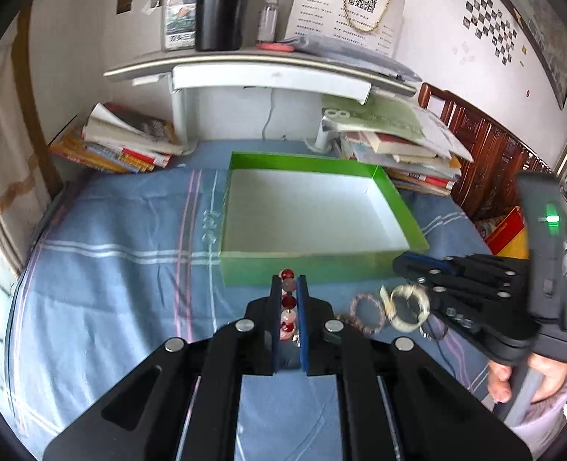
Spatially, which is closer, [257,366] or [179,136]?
[257,366]

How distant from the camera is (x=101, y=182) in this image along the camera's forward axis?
0.363m

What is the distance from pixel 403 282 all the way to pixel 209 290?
283 millimetres

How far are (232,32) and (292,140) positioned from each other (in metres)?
0.397

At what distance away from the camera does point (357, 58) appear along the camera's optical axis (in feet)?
0.802

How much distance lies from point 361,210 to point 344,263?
183 mm

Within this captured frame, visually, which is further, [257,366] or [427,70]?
[427,70]

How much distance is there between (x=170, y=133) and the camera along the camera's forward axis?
0.432 meters

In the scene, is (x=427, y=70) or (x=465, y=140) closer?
(x=427, y=70)

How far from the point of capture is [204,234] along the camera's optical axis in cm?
32.6

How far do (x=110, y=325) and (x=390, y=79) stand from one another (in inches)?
19.69

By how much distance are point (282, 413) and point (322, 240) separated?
251 millimetres

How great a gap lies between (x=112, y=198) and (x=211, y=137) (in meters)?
0.301

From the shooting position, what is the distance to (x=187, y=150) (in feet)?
1.546

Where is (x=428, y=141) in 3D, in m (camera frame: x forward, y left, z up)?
(0.327, -0.262, 0.159)

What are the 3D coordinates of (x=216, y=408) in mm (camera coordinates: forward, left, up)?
(41, 16, -43)

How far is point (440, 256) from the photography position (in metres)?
0.350

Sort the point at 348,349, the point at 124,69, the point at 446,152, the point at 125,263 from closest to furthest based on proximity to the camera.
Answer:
the point at 348,349, the point at 124,69, the point at 125,263, the point at 446,152

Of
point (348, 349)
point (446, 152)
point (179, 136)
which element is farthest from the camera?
point (179, 136)

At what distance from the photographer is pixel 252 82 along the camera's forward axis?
0.218 meters

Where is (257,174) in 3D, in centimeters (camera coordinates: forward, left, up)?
(38.7, 4.6, 9.6)

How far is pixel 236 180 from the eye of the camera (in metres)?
0.377

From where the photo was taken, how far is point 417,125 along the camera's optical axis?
13.91 inches
